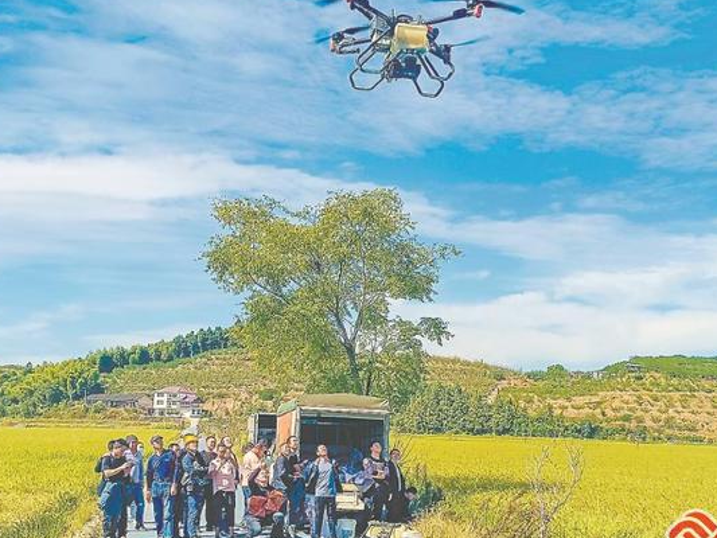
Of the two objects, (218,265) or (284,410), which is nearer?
(284,410)

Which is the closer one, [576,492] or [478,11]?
[478,11]

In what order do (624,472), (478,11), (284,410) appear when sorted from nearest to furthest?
(478,11)
(284,410)
(624,472)

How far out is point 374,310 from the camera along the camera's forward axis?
35395 mm

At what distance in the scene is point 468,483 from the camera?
3376cm

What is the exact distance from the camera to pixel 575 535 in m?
19.2

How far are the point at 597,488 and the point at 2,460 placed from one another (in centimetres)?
2565

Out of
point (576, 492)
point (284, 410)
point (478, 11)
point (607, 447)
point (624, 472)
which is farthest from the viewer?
point (607, 447)

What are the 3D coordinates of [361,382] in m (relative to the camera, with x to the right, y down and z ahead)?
(0.10, 4.15, 35.25)

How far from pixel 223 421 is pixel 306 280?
35.3 meters

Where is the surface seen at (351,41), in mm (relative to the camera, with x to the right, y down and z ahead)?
(-126, -4258, 17947)

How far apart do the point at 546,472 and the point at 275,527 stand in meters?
28.3

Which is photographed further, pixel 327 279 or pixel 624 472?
pixel 624 472

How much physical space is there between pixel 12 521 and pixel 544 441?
59.1 metres

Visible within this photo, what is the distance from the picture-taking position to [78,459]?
43905 mm

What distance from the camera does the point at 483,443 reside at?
68729 mm

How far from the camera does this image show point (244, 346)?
123ft

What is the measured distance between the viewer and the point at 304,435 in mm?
26089

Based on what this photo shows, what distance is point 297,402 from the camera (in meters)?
23.6

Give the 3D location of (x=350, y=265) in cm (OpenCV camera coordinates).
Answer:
(-30, -12, 3563)

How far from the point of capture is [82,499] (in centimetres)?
2584

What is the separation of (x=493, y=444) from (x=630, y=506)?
39179mm

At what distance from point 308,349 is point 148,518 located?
47.6ft
